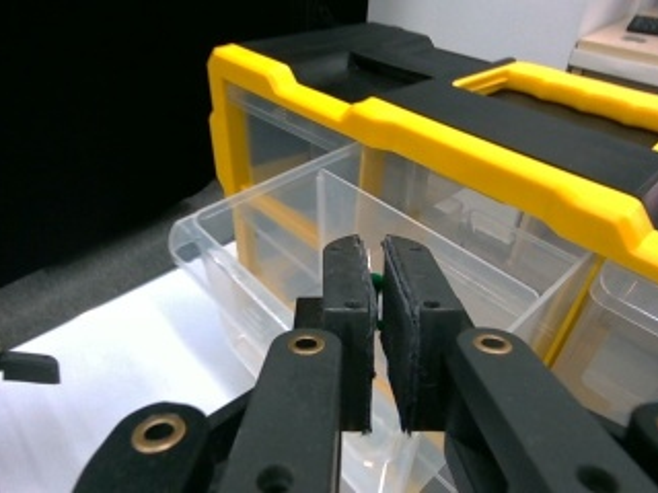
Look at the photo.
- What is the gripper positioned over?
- The gripper is over the open clear drawer of the storage organizer.
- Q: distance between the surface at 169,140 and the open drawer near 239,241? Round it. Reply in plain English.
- ~56 inches
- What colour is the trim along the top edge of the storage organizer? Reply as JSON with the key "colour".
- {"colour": "yellow"}
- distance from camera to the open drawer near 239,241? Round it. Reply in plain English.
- Somewhere near 8 inches.
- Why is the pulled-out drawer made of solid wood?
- The pulled-out drawer isn't wood; it is made of clear, see-through plastic.
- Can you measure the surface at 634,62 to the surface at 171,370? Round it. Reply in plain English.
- approx 49 inches
